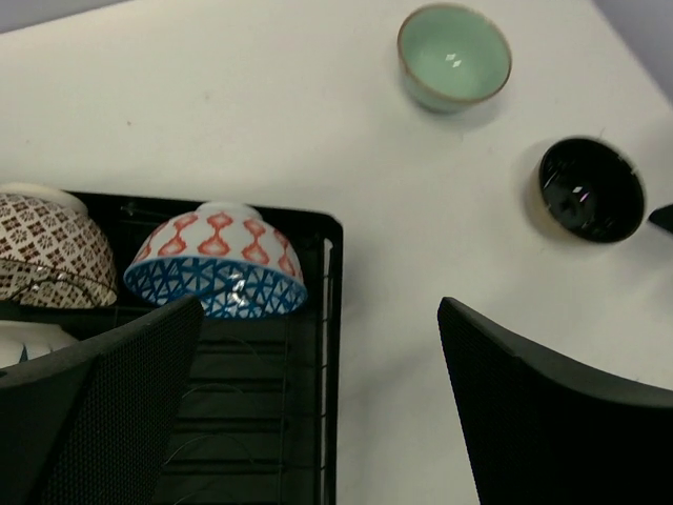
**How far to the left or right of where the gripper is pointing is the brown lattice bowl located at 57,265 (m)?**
left: 0.151

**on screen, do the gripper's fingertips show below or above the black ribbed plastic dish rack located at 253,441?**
Above.

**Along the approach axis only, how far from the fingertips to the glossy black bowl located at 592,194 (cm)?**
24.9

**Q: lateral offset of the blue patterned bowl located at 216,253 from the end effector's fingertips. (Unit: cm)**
left: 6.0

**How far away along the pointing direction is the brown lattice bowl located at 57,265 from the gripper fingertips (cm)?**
5.8

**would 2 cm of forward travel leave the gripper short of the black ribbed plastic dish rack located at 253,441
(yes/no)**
No.

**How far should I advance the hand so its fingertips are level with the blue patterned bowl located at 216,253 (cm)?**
6.3

